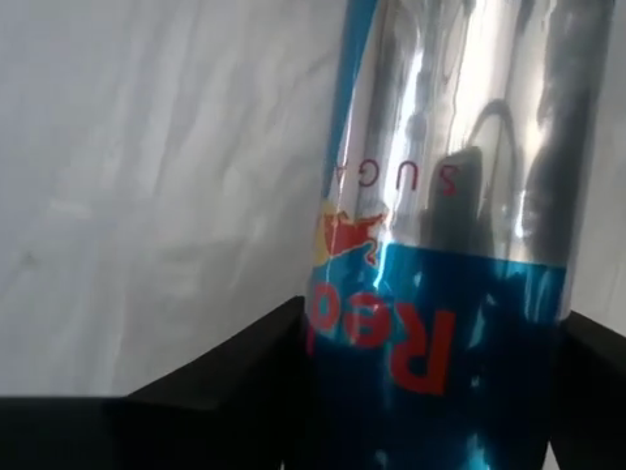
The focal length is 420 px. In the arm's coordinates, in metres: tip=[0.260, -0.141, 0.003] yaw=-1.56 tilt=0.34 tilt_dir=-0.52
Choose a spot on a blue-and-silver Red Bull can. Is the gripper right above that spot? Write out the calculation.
Blue-and-silver Red Bull can: pixel (468, 86)
Spot straight below the gripper: (405, 313)
Offset right in the picture ≈ 0.001 m
Offset up in the picture ≈ 0.046 m
Picture right, in the arm's axes = (cos(yaw), sin(yaw)) = (cos(-1.56), sin(-1.56)) = (0.011, -1.000)
Picture up, in the arm's axes = (-sin(yaw), cos(yaw)) = (1.000, 0.011)
Move = offset right × picture right + offset up × picture up = 0.001 × (0.011, -1.000) + 0.046 × (1.000, 0.011) = (0.046, 0.000) m
New position = tip + move = (0.260, -0.141) + (0.046, 0.000) = (0.306, -0.141) m
Length of the move = √(0.046² + 0.000²) = 0.046 m
Lined up (within 0.02 m)? 0.046 ≥ 0.02, so no
